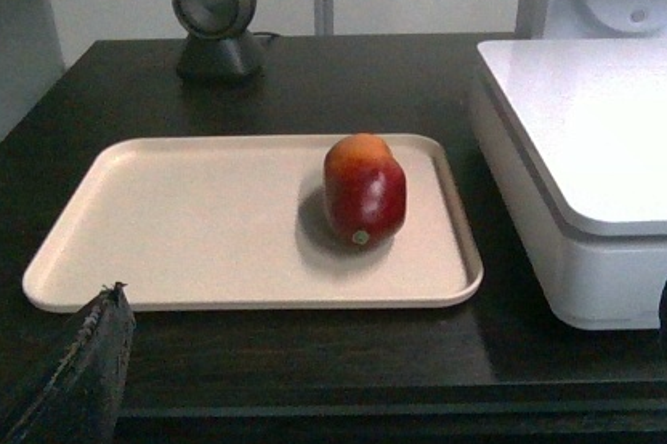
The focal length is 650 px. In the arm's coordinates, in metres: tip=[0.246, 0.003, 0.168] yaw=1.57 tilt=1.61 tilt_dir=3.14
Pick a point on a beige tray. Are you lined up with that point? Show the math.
Beige tray: at (191, 238)
Where the gripper would land if it went straight down: below the picture
Gap right in the picture ≈ -0.112 m
Gap up in the picture ≈ 0.316 m
Picture right, in the arm's axes = (cos(yaw), sin(yaw)) = (cos(1.57), sin(1.57)) = (0.001, 1.000)
Picture up, in the arm's axes = (-sin(yaw), cos(yaw)) = (-1.000, 0.001)
Move = gap right × picture right + gap up × picture up = -0.112 × (0.001, 1.000) + 0.316 × (-1.000, 0.001) = (-0.316, -0.112) m
New position = tip + move = (0.246, 0.003) + (-0.316, -0.112) = (-0.070, -0.109) m
Length of the move = √((-0.316)² + (-0.112)²) = 0.335 m
Lined up (within 0.02 m)? 0.335 ≥ 0.02, so no
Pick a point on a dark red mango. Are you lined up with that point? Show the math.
Dark red mango: at (364, 193)
Where the gripper would land if it went straight down: below the picture
Gap right in the picture ≈ 0.013 m
Gap up in the picture ≈ 0.296 m
Picture right, in the arm's axes = (cos(yaw), sin(yaw)) = (cos(1.57), sin(1.57)) = (0.001, 1.000)
Picture up, in the arm's axes = (-sin(yaw), cos(yaw)) = (-1.000, 0.001)
Move = gap right × picture right + gap up × picture up = 0.013 × (0.001, 1.000) + 0.296 × (-1.000, 0.001) = (-0.296, 0.013) m
New position = tip + move = (0.246, 0.003) + (-0.296, 0.013) = (-0.050, 0.016) m
Length of the move = √((-0.296)² + 0.013²) = 0.296 m
Lined up (within 0.02 m)? 0.296 ≥ 0.02, so no
